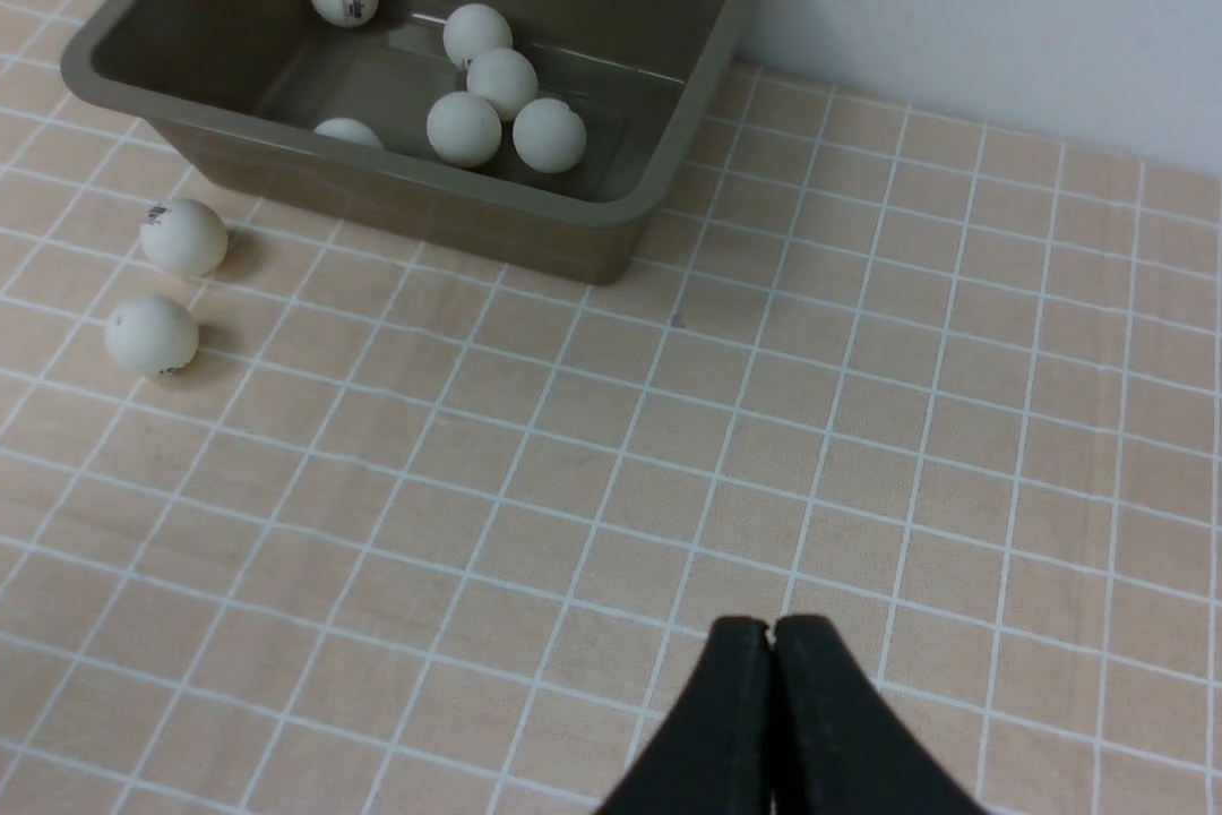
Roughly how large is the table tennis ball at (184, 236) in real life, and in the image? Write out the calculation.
True size ≈ 3.9 cm
Endpoints: (184, 198), (184, 276)
Size in the image = 276 − 198 = 78 px
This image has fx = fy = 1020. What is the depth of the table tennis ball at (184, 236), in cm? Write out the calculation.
Distance from the camera = focal length × true size ÷ size in the image = 1020 × 3.9 ÷ 78 = 51.0 cm
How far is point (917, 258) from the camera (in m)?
0.57
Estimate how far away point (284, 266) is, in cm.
54.8
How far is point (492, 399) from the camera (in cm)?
51.3
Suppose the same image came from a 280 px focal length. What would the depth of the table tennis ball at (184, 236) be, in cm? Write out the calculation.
Distance from the camera = focal length × true size ÷ size in the image = 280 × 3.9 ÷ 78 = 14.0 cm
